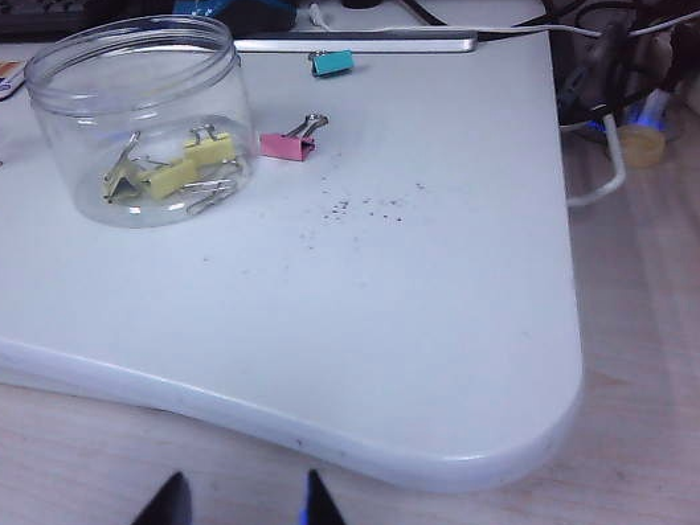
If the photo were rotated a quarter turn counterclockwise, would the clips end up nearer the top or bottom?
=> Bottom
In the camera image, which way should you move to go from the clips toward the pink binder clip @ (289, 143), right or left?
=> Right
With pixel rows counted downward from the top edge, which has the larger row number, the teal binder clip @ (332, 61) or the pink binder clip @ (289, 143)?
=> The pink binder clip
